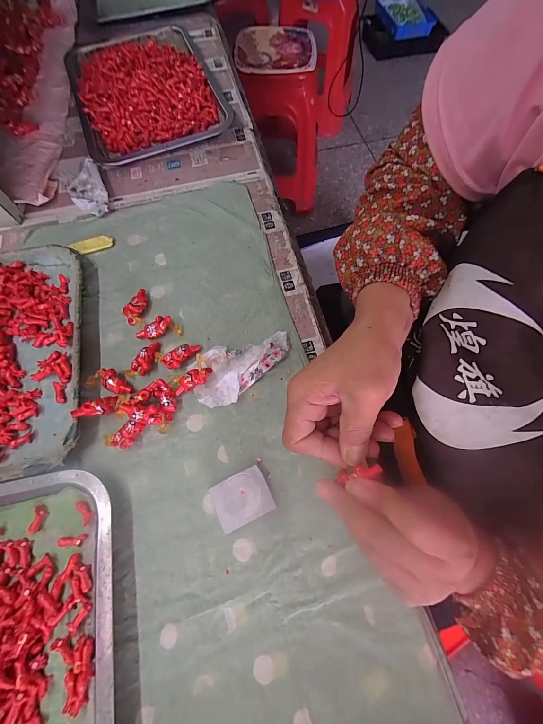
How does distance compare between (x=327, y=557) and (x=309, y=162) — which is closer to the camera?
(x=327, y=557)

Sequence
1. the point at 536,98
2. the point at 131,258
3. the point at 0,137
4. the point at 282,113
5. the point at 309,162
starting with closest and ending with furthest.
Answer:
the point at 536,98, the point at 131,258, the point at 0,137, the point at 282,113, the point at 309,162

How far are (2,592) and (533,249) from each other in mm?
463

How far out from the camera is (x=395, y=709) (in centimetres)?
22.0

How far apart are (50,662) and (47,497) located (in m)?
0.121

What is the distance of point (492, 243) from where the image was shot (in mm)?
212

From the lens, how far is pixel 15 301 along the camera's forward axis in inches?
12.74

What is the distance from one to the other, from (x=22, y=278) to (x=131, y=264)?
0.117 m

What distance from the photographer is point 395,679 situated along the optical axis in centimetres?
22.5

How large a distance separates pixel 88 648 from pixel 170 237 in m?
0.412

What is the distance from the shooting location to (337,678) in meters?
0.226

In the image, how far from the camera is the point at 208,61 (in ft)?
1.646

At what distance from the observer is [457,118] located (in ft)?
0.750

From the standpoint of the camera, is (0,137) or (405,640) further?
(0,137)

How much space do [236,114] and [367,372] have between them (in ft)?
1.567

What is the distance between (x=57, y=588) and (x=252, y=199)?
0.463m

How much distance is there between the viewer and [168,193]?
40.4 centimetres

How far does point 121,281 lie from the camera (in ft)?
1.159

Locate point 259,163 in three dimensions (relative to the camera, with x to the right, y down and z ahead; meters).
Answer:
(-0.017, -0.284, 0.418)

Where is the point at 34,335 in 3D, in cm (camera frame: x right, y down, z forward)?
(-25.8, -2.9, 31.8)

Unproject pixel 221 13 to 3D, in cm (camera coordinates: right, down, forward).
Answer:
(-17.7, -123.2, 103.3)

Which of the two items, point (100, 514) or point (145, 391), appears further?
point (145, 391)

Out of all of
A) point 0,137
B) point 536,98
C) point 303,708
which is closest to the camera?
point 536,98
